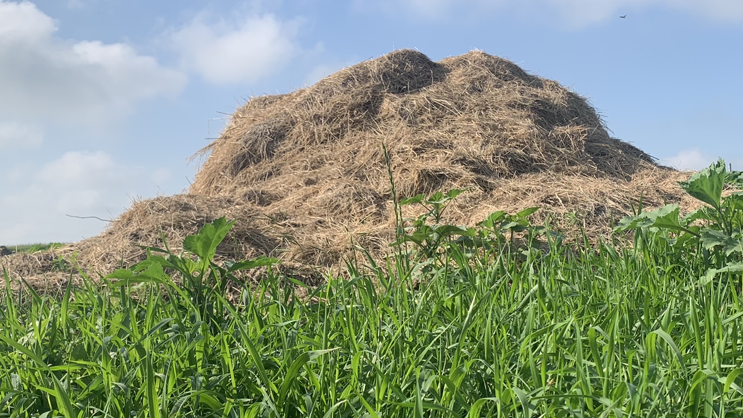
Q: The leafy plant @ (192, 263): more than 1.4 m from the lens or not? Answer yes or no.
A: yes
